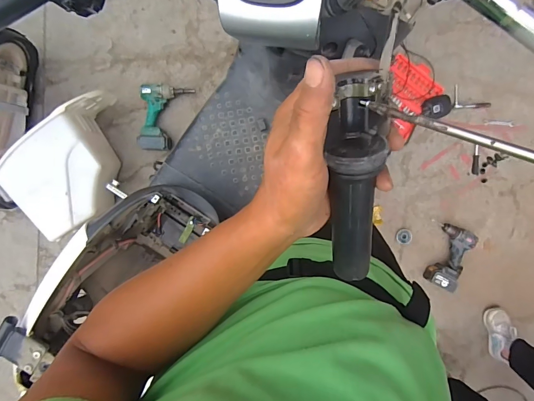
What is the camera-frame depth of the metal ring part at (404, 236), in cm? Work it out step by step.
Edges: (395, 236), (412, 236)
True span across the view ~ 6.8 cm
Span in the image = 412 - 395 = 17 px
Focal length ~ 340 px
Distance from the camera = focal length * true span / span in the image = 340 * 6.8 / 17 = 136.0 cm
